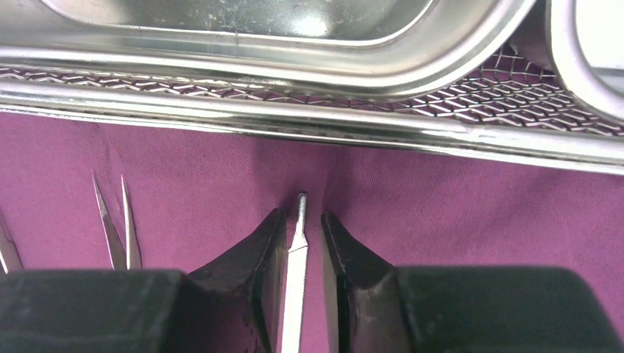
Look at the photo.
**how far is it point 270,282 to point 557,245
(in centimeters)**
13.0 cm

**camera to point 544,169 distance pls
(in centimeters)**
12.6 cm

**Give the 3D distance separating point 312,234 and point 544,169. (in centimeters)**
10.1 cm

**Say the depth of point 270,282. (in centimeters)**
10.1 cm

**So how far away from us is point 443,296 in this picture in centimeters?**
3.3 cm

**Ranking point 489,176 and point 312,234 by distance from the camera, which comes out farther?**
point 312,234

